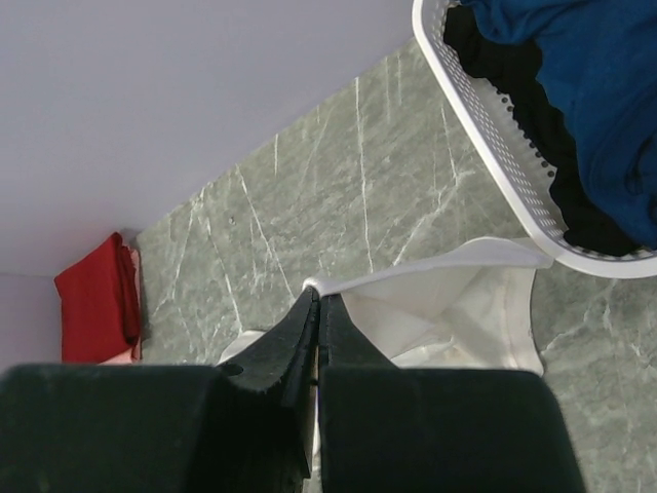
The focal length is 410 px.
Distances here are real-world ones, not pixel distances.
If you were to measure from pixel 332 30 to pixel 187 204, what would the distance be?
15.96 inches

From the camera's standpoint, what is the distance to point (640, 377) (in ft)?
1.117

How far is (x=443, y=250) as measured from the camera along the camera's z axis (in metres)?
0.448

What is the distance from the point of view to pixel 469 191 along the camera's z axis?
439mm

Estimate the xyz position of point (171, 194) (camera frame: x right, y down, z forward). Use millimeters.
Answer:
(-288, -87, 702)

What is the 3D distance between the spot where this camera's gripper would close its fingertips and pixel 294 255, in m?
0.421

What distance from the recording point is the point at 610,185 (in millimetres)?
325

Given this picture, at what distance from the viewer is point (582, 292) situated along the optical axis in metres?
0.370

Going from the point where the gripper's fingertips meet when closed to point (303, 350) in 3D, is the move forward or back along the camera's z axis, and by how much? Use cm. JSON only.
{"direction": "back", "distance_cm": 6.2}

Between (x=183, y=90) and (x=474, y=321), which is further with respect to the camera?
(x=183, y=90)

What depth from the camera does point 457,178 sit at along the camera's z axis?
44.8 centimetres

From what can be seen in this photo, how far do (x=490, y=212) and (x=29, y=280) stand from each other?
3.122 ft

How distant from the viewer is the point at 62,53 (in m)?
0.406

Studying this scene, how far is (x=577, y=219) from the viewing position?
340 mm

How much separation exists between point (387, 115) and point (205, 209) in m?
0.353

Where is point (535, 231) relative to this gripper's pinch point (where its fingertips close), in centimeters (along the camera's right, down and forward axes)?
(16.3, -2.9, 17.0)

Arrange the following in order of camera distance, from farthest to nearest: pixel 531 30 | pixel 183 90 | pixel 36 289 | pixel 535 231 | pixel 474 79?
pixel 36 289
pixel 183 90
pixel 474 79
pixel 531 30
pixel 535 231

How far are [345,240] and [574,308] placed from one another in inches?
10.45

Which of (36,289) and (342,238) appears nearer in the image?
(342,238)

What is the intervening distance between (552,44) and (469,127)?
0.319ft

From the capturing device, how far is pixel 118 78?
45.2cm

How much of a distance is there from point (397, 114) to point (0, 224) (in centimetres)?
66.4

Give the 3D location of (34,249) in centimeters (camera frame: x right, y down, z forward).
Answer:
(-57.8, 0.9, 76.3)

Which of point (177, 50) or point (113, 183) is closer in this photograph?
point (177, 50)

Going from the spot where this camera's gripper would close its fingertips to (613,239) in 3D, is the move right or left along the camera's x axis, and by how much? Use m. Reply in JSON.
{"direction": "right", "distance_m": 0.227}

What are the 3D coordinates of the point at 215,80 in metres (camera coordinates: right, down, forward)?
(-0.149, -0.200, 0.491)

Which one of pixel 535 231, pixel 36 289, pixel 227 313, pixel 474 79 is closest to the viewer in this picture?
pixel 535 231
